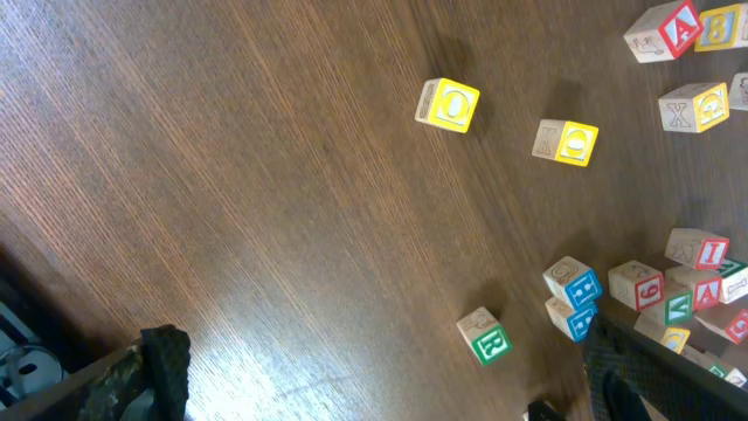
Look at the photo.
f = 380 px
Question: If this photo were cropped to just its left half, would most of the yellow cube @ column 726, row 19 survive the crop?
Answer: no

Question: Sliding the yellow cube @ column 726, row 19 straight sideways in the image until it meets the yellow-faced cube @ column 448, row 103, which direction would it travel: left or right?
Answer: left

